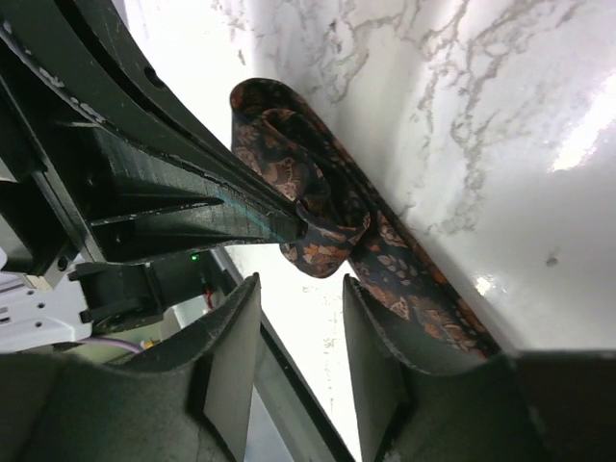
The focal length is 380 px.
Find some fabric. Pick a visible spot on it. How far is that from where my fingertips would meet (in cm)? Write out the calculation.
Where the fingertips would meet: pixel (301, 284), depth: about 14.9 cm
Fabric: pixel (281, 139), depth: about 17.3 cm
Forward = object depth - fingertip depth = 17.3 - 14.9 = 2.4 cm
Right of the fingertips: about -0.9 cm
Down from the fingertips: about -6.3 cm
Straight-line distance = sqrt(forward^2 + right^2 + down^2) = sqrt(2.4^2 + (-0.9)^2 + (-6.3)^2) = 6.8 cm
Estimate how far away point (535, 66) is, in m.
0.097
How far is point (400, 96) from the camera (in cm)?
13.8
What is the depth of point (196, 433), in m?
0.062
